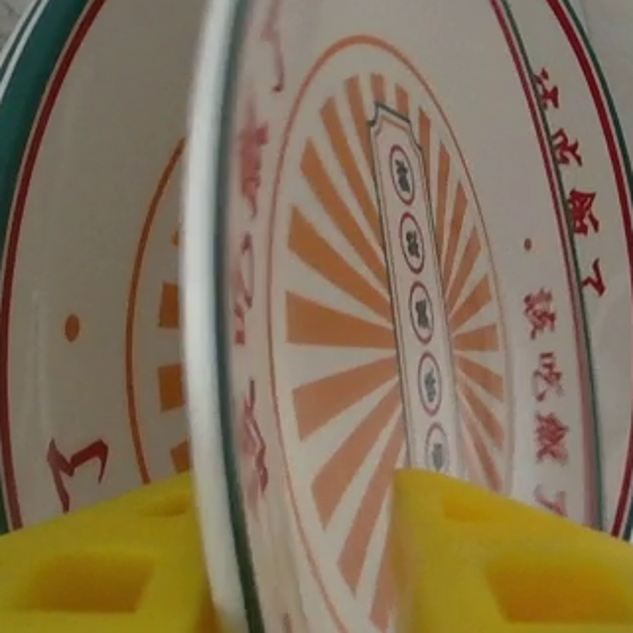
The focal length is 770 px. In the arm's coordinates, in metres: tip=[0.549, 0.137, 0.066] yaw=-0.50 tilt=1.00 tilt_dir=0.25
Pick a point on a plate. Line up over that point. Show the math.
Plate: pixel (54, 373)
Spot straight below the gripper: (143, 470)
Gap right in the picture: about -0.019 m
Gap up in the picture: about 0.017 m
Picture right, in the arm's axes = (cos(yaw), sin(yaw)) = (cos(-0.50), sin(-0.50)) = (0.878, -0.479)
Picture up, in the arm's axes = (-sin(yaw), cos(yaw)) = (0.479, 0.878)
Move = gap right * picture right + gap up * picture up = -0.019 * (0.878, -0.479) + 0.017 * (0.479, 0.878) = (-0.009, 0.024) m
New position = tip + move = (0.549, 0.137) + (-0.009, 0.024) = (0.540, 0.161) m
Length of the move = sqrt((-0.009)^2 + 0.024^2) = 0.026 m
Lined up to begin with (within 0.02 m)? 0.026 >= 0.02, so no
